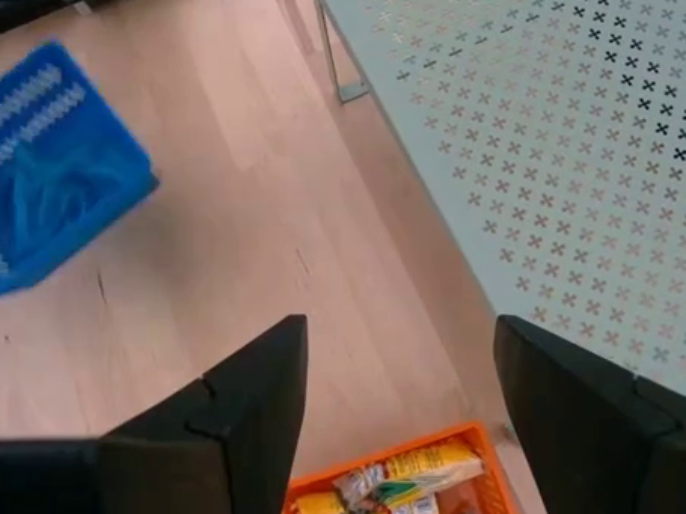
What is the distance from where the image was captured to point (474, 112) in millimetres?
257

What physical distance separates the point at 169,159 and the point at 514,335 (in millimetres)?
406

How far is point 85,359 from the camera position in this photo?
1.325ft

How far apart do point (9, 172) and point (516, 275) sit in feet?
1.182

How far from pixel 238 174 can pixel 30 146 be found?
0.153 m

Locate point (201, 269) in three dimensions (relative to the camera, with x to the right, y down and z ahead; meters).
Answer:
(-0.117, 0.010, 0.411)

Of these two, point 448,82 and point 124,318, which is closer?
point 448,82

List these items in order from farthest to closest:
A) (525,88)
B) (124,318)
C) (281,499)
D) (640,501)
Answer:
(124,318) > (525,88) > (281,499) > (640,501)

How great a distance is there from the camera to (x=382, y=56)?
0.887ft

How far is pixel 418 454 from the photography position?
1.050 ft

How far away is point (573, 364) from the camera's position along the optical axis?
78mm

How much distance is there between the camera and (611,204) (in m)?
0.237

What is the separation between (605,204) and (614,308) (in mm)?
52

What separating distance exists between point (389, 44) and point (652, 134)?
0.146 metres

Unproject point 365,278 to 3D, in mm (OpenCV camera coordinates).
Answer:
(19, 17, 394)

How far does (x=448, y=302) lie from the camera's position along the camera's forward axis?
1.255 feet

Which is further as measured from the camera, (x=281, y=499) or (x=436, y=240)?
(x=436, y=240)

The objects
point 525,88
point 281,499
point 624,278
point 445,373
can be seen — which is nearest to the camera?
point 281,499

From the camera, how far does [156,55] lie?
46.8cm

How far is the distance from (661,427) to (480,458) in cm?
28.6

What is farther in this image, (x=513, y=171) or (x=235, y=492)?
(x=513, y=171)

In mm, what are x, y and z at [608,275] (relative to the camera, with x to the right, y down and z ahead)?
(127, 9, 229)

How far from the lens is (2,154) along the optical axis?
36.0cm
